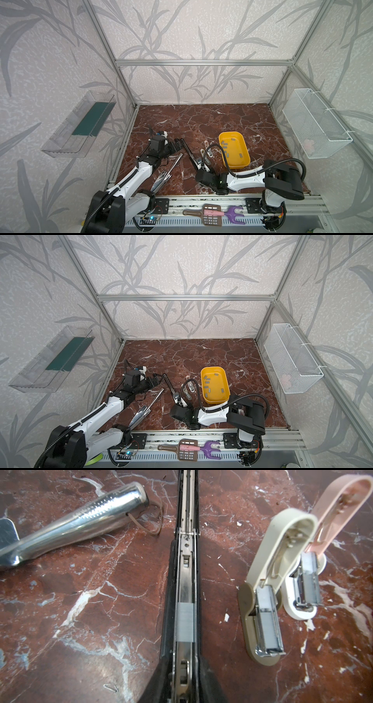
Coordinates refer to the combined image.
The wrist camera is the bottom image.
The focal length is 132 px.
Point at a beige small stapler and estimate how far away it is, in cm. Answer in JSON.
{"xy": [262, 595], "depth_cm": 11.6}
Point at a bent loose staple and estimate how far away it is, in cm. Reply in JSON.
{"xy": [111, 687], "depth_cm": 10.6}
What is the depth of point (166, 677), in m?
0.078
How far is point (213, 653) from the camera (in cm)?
11.7
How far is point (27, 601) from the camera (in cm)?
12.5
